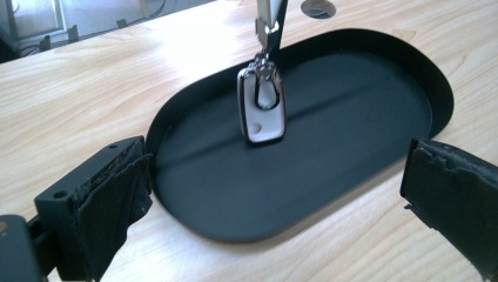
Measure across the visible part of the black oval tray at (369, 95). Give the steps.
Physical size ≈ 30.1 cm
Opposite edges: (157, 197), (429, 60)
Apparent size = √((429 - 157)² + (197 - 60)²) = 305 px
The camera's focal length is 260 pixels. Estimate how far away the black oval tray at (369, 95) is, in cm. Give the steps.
Distance from the camera = focal length × physical size / apparent size = 260 × 30.1 / 305 = 25.7 cm
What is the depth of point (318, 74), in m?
0.286
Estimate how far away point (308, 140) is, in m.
0.244
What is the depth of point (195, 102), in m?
0.251
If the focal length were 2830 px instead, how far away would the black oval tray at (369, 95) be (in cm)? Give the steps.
Distance from the camera = focal length × physical size / apparent size = 2830 × 30.1 / 305 = 279.3 cm
